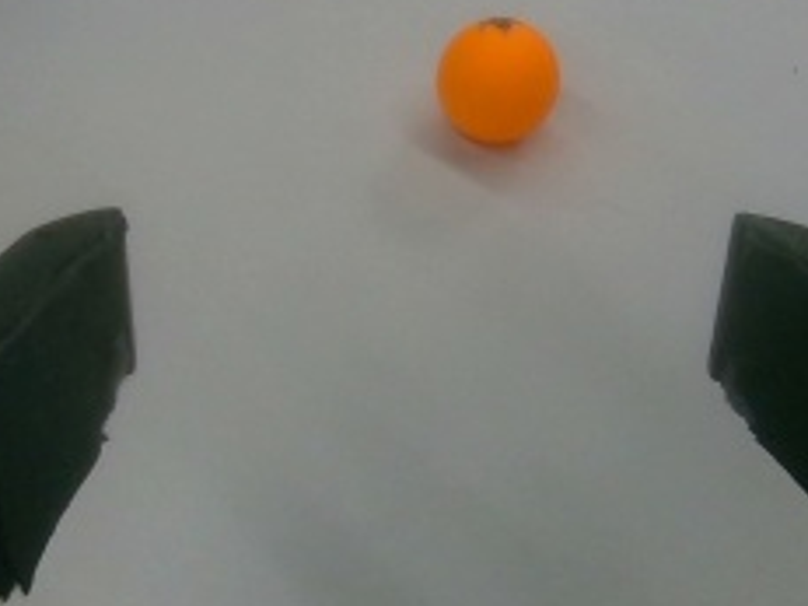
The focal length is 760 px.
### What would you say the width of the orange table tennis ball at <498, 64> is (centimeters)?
3.7

